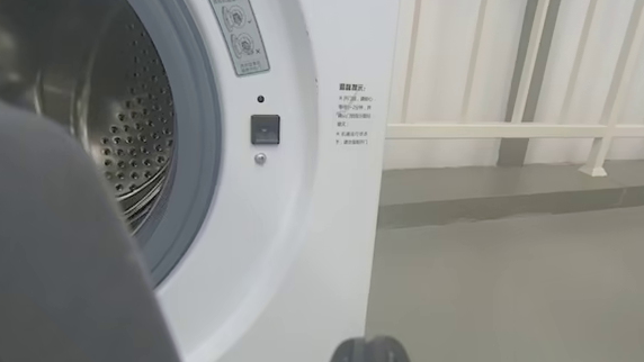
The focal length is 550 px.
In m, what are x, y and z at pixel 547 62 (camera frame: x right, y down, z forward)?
(0.595, -0.315, 1.464)

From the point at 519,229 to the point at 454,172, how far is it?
11.00 inches

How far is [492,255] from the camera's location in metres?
1.274

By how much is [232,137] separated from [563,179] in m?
1.421

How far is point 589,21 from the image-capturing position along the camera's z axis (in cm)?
137.2

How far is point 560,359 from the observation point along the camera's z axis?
0.909 metres

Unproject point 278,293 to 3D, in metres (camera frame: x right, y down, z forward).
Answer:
(-0.035, 0.091, 0.448)

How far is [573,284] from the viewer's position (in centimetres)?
115.8

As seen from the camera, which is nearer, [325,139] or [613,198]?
[325,139]

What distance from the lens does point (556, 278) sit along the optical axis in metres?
1.186

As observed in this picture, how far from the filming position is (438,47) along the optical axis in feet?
4.725

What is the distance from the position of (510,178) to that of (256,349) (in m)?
1.303

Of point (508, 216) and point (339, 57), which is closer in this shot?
point (339, 57)

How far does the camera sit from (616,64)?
146.3cm

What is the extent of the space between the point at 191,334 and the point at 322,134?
0.629 feet

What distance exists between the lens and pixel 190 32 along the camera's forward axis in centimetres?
36.7

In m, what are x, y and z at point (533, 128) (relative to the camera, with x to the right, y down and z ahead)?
(0.588, -0.148, 1.535)

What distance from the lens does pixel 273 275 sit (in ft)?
1.469

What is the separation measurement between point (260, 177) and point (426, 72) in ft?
3.648

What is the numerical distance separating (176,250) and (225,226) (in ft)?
0.129
